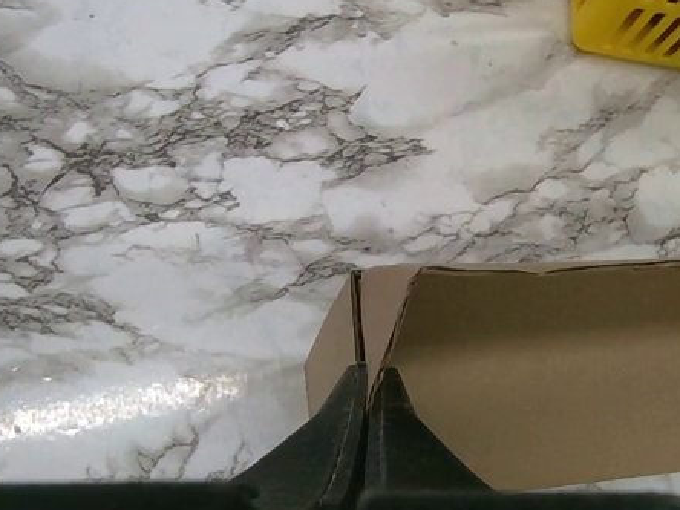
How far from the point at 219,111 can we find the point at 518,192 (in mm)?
189

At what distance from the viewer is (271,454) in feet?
0.303

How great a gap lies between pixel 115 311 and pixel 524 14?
329 mm

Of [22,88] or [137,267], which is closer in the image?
[137,267]

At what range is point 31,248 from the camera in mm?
333

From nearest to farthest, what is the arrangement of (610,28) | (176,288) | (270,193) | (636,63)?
(176,288) → (270,193) → (610,28) → (636,63)

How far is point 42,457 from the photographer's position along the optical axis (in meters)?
0.303

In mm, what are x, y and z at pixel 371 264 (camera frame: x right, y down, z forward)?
(19, 6, 353)

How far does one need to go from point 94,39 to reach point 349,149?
16.0cm

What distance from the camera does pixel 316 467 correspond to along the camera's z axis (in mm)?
84

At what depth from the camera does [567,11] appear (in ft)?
1.395

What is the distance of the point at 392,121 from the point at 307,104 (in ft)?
0.176

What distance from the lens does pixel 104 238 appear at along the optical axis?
33.9 cm

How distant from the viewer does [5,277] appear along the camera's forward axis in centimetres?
32.7

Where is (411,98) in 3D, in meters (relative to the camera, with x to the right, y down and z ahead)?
(0.046, -0.099, 0.388)

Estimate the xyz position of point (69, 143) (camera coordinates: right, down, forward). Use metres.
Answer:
(-0.148, -0.061, 0.352)

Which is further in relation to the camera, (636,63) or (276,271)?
(636,63)

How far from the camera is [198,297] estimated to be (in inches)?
13.20

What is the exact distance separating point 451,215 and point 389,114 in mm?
75

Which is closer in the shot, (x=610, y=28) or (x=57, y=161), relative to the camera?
(x=57, y=161)

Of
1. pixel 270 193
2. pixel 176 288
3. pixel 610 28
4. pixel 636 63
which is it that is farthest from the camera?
pixel 636 63

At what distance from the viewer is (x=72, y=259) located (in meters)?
0.334

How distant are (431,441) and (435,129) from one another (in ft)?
1.031
